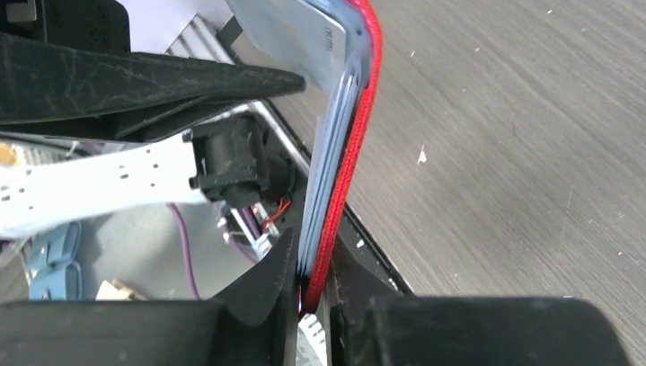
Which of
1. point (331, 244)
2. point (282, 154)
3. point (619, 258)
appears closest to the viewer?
point (331, 244)

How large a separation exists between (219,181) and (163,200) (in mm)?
61

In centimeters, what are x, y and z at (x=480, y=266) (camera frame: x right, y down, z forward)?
(15.8, 8.4, 38.9)

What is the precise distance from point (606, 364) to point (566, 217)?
1.281ft

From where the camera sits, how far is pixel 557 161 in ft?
1.220

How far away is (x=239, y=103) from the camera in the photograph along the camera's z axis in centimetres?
16.6

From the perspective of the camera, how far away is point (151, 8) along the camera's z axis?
0.571 meters

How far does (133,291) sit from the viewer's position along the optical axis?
22.95 inches

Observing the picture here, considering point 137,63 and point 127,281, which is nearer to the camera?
point 137,63

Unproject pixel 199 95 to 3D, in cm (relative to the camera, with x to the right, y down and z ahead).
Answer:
(-4.3, -3.0, 13.5)

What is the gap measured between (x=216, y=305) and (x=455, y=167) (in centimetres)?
40.3

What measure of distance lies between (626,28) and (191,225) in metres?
0.553

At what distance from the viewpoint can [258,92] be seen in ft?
0.479

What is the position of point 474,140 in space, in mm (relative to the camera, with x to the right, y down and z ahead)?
(158, -44, 407)

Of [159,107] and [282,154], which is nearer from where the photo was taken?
[159,107]

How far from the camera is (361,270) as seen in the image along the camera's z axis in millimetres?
99

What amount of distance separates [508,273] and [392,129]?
195 mm

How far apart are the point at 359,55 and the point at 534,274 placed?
0.349 m

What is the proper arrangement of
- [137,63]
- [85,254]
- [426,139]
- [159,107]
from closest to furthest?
[137,63] < [159,107] < [426,139] < [85,254]

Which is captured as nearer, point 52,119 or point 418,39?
point 52,119

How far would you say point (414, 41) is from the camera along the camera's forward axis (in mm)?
450

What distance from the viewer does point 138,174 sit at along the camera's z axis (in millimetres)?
362

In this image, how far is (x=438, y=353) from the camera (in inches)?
1.21
